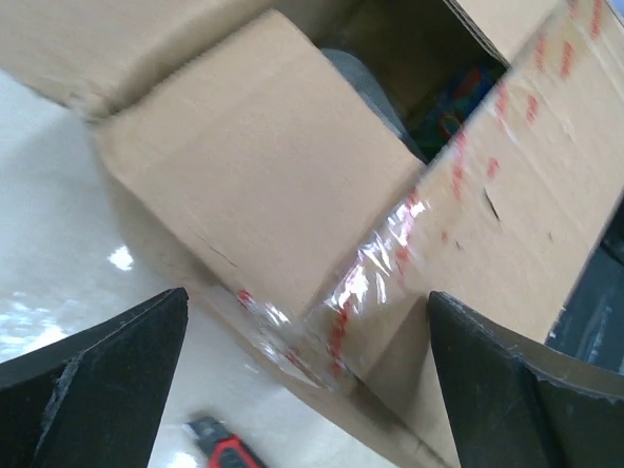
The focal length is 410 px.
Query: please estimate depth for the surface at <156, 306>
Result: ~0.125 m.
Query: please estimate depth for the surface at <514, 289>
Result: ~0.164 m.
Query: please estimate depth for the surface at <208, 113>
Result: ~0.127 m.
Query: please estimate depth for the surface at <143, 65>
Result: ~0.121 m.
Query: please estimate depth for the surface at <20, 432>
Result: ~0.070 m.
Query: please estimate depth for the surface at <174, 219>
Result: ~0.118 m.
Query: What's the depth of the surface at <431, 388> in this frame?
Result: ~0.141 m.
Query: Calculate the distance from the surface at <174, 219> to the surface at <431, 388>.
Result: ~0.102 m.
